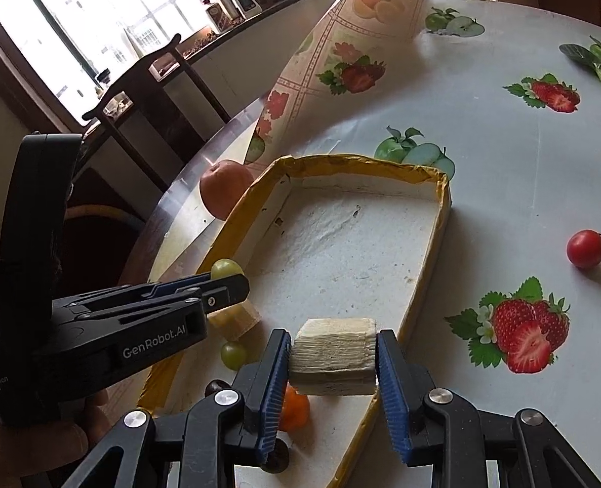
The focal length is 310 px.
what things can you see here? there's a shallow box with yellow edges, a pale block held in a gripper, some small round fruit-like items, a printed tablecloth, a wooden chair and a window.
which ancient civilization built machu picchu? machu picchu was built by the inca.
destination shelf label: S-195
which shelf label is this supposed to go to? it should go to the shelf labelled S-195.
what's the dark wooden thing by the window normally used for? it's a chair, so it's normally used for sitting on.
Along the optical axis, what's the offset from the grape at (226,269) to the spot at pixel (360,219)? Roughly is fine. Around 3 inches deeper.
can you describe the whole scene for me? a gripper is holding a pale block over a shallow box on a table covered with a fruit-patterned cloth. a few small round items are in and around the box, and another gripper arm reaches in from the left. behind the table there's a wooden chair next to a bright window.
